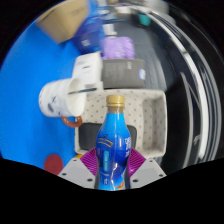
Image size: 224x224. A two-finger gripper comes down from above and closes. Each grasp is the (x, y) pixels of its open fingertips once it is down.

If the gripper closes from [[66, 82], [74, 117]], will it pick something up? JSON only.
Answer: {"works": false, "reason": "finger_hits_object"}

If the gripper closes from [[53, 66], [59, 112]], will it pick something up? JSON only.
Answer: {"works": false, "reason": "finger_hits_object"}

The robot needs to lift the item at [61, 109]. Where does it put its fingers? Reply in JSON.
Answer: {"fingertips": [[65, 78], [66, 117]]}

